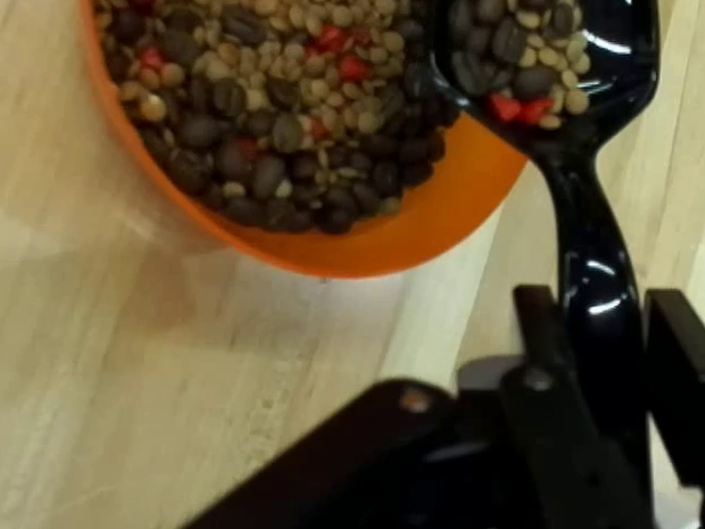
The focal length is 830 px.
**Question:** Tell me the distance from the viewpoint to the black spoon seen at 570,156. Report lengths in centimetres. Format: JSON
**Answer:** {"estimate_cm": 16.7}

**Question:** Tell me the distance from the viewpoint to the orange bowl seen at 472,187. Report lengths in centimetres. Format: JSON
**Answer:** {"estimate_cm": 21.7}

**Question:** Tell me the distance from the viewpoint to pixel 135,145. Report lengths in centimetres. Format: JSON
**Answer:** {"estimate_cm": 16.4}

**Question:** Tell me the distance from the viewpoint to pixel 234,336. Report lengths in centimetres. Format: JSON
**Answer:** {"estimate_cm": 22.6}

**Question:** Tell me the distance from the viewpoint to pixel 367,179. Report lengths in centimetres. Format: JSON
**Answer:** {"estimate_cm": 21.9}

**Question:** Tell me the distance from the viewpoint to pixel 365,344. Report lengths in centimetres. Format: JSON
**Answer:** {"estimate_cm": 24.7}

